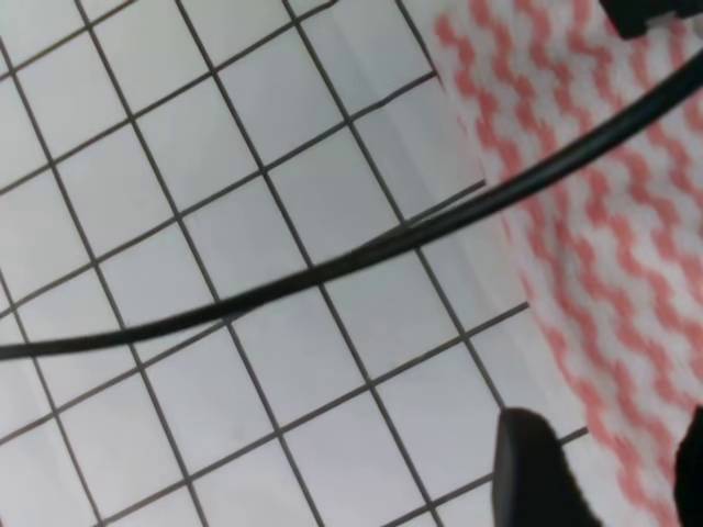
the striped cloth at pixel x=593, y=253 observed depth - 10 inches
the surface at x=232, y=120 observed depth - 11 inches
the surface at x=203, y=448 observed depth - 11 inches
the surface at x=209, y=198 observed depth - 11 inches
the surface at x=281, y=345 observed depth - 11 inches
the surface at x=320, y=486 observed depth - 11 inches
